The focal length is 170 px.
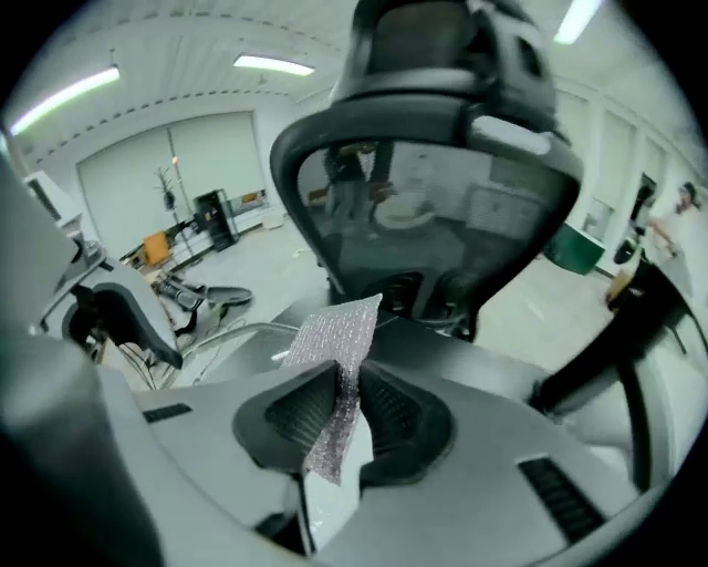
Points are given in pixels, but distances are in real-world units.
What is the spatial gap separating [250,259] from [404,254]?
7.973 ft

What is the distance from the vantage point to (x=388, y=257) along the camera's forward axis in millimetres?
302

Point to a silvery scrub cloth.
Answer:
[331,333]

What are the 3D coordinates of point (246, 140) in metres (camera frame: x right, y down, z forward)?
(-2.141, -2.831, 2.430)

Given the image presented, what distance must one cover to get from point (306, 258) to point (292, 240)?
719 millimetres

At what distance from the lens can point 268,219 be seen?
305.8 cm

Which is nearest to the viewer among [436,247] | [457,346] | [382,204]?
[457,346]

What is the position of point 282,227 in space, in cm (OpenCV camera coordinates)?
(-139.1, -105.4, 311.5)

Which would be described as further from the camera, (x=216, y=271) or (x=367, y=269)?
(x=216, y=271)

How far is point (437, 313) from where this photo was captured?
1.439ft

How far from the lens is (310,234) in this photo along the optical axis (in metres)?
0.244

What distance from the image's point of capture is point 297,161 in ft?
0.530

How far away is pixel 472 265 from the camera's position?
32.5 centimetres

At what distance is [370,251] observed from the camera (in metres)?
0.288

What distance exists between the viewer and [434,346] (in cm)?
19.4

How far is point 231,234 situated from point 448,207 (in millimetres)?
3514

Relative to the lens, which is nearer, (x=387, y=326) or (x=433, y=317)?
(x=387, y=326)

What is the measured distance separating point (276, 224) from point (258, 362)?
3517mm
